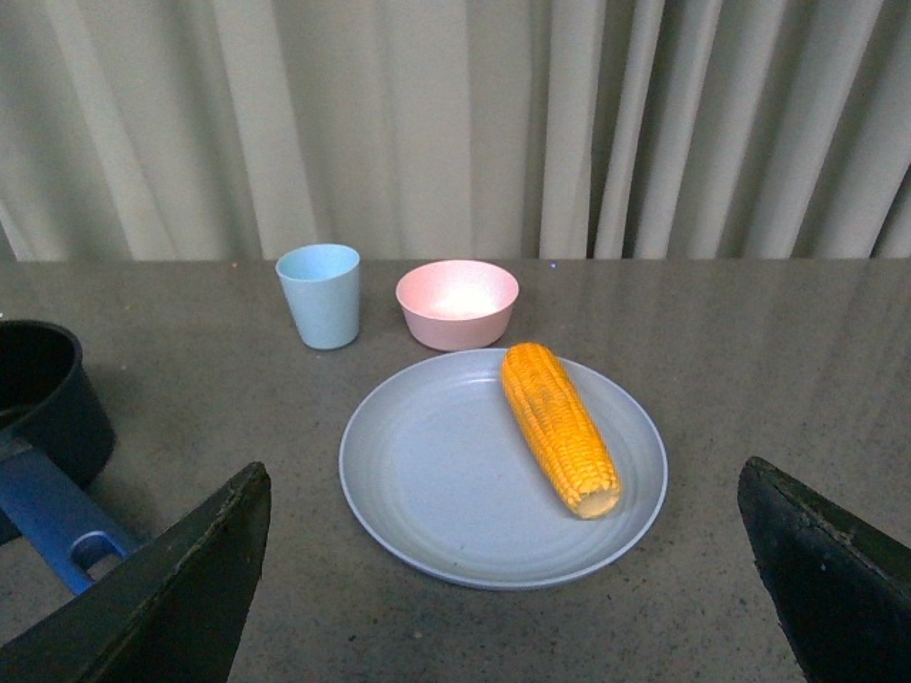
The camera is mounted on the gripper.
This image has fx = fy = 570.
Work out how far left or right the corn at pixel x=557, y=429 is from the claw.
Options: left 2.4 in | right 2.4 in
right 2.4 in
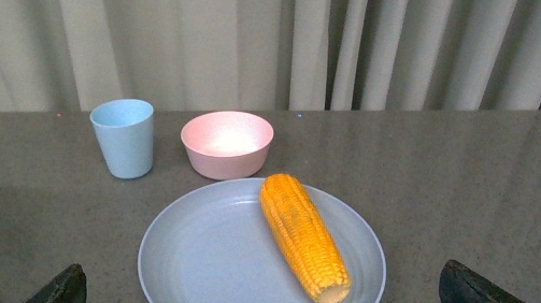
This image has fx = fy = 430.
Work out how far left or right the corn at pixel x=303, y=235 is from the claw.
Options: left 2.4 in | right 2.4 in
right 2.4 in
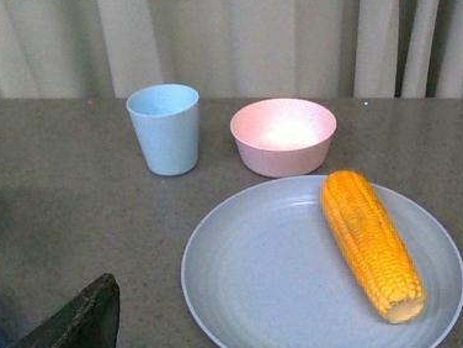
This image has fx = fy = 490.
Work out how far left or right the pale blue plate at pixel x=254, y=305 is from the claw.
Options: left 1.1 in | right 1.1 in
left 1.1 in
